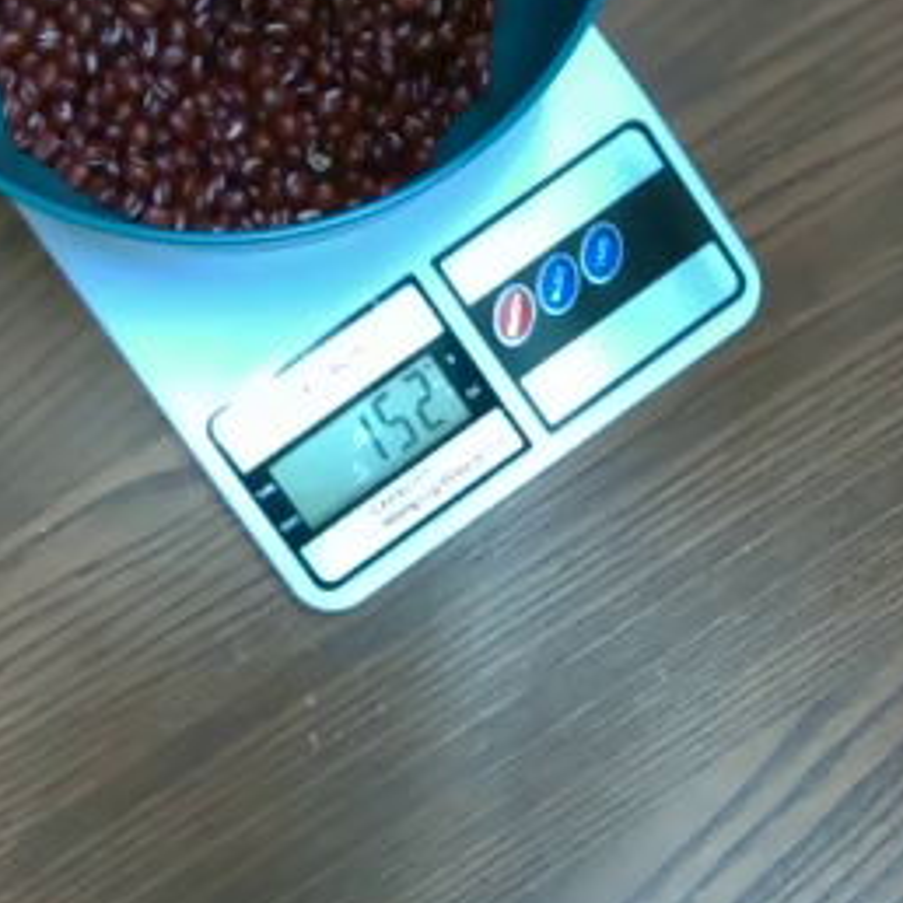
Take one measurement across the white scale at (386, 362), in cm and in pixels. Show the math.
Actual size: about 15.3 cm
Edge pixels: (172, 425), (641, 94)
Apparent size = sqrt((641 - 172)^2 + (425 - 94)^2) = 574 px
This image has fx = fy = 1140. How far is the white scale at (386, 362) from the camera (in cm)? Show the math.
Distance = focal length * actual size / apparent size = 1140 * 15.3 / 574 = 30.4 cm
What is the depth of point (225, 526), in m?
0.318
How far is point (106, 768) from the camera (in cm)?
31.4
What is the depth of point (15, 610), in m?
0.316
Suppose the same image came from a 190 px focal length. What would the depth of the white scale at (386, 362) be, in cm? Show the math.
Distance = focal length * actual size / apparent size = 190 * 15.3 / 574 = 5.1 cm
